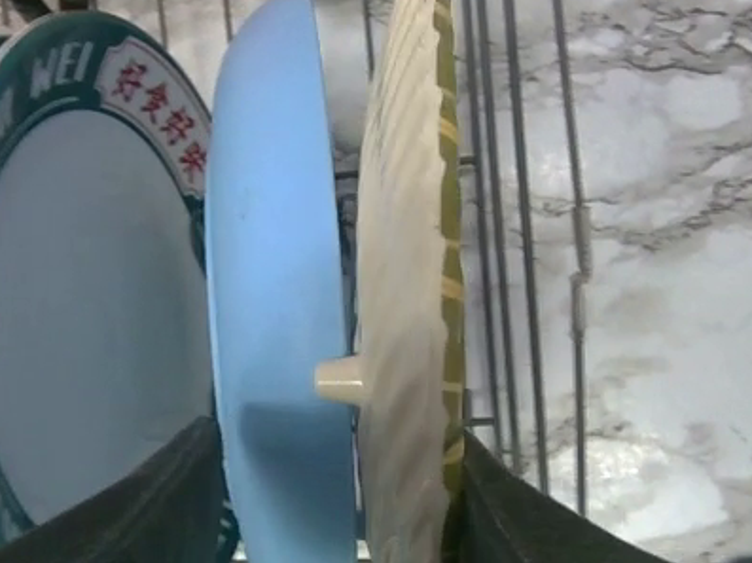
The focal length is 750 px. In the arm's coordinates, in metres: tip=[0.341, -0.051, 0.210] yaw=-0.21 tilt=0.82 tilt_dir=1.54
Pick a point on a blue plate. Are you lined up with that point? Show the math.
Blue plate: at (277, 308)
Spot straight below the gripper: (325, 430)
Offset right in the picture ≈ -0.008 m
Offset up in the picture ≈ 0.025 m
Picture right, in the arm's axes = (cos(yaw), sin(yaw)) = (cos(-0.21), sin(-0.21)) = (0.978, -0.208)
Picture up, in the arm's axes = (-sin(yaw), cos(yaw)) = (0.208, 0.978)
Move = offset right * picture right + offset up * picture up = -0.008 * (0.978, -0.208) + 0.025 * (0.208, 0.978) = (-0.003, 0.026) m
New position = tip + move = (0.341, -0.051) + (-0.003, 0.026) = (0.338, -0.025) m
Distance to move = sqrt((-0.003)^2 + 0.026^2) = 0.026 m
Lined up (within 0.02 m)? 0.026 >= 0.02, so no
